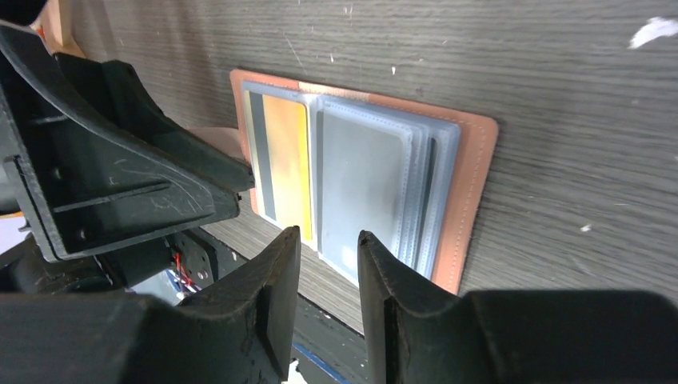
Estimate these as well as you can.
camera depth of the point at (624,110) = 10.3cm
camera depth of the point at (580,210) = 12.0cm
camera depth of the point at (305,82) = 18.0cm
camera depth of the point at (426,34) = 13.2cm
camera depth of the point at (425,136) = 13.5cm
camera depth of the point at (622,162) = 10.8cm
